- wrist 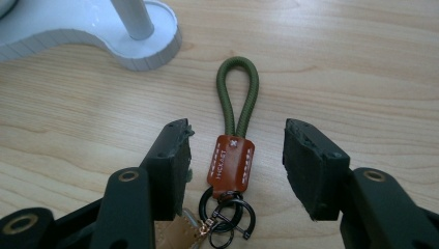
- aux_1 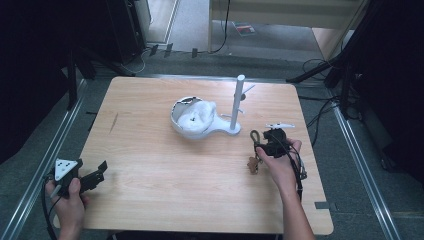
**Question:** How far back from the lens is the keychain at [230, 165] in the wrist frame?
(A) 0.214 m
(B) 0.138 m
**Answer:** B

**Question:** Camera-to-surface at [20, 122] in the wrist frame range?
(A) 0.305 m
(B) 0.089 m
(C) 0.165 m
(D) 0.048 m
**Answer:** C

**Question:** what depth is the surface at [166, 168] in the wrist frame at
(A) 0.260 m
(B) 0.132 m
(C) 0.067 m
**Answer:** C

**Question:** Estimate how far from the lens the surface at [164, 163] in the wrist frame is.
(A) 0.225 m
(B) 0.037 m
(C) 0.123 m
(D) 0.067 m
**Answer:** D

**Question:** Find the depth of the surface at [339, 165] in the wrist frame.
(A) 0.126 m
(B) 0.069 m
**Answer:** B

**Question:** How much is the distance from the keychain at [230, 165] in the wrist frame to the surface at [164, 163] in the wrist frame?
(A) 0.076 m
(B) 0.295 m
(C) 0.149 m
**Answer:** A

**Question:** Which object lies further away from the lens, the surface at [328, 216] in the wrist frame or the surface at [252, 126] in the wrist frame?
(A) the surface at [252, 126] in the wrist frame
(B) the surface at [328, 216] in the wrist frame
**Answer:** A

